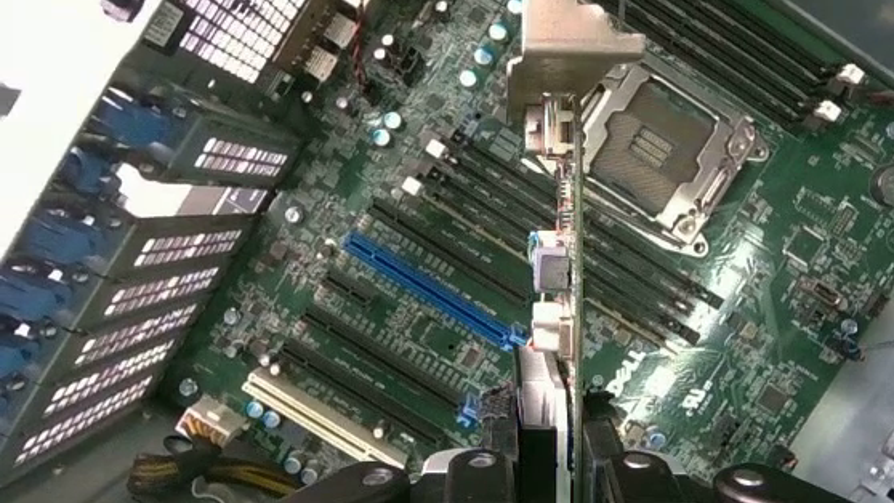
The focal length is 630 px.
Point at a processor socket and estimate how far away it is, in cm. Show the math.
Pixel: (667, 148)
Edges: (624, 211), (698, 95)
Apparent size = √((698 − 624)² + (211 − 95)²) = 138 px
Real size ≈ 6.7 cm
Distance = focal length × real size / apparent size = 630 × 6.7 / 138 = 30.6 cm
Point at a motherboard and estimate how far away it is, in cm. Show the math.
Pixel: (372, 311)
Edges: (304, 102), (823, 392)
Apparent size = √((823 − 304)² + (392 − 102)²) = 595 px
Real size ≈ 29.4 cm
Distance = focal length × real size / apparent size = 630 × 29.4 / 595 = 31.1 cm
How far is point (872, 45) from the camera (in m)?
0.292
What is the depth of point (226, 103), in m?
0.249
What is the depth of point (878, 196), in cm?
31.0
